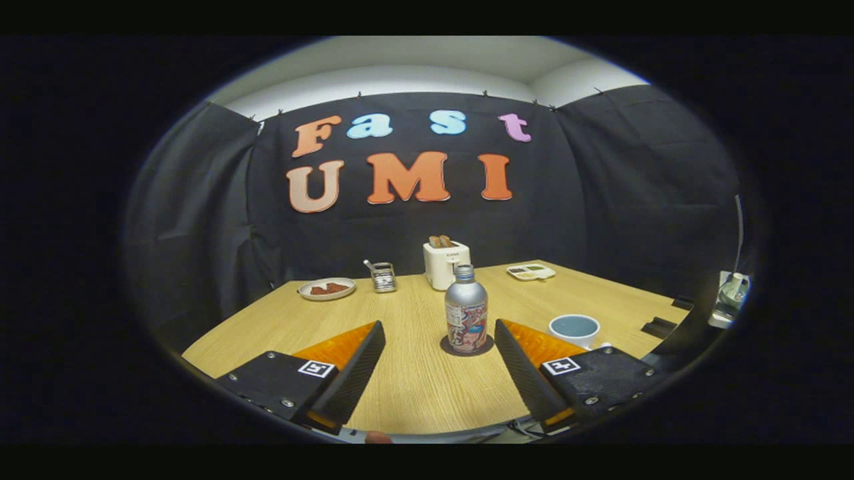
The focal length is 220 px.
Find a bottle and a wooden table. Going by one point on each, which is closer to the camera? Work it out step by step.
Bottle: pixel (466, 310), depth ≈ 31.3 cm
Wooden table: pixel (413, 387), depth ≈ 24.6 cm
Comparison: 24.6 < 31.3
Closer to the camera: wooden table
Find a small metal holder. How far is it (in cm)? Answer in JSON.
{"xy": [383, 277], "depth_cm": 66.4}
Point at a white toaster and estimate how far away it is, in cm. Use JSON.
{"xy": [446, 263], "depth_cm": 63.5}
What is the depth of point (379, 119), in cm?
80.6
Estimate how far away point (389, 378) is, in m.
0.27
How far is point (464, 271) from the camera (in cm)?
32.8
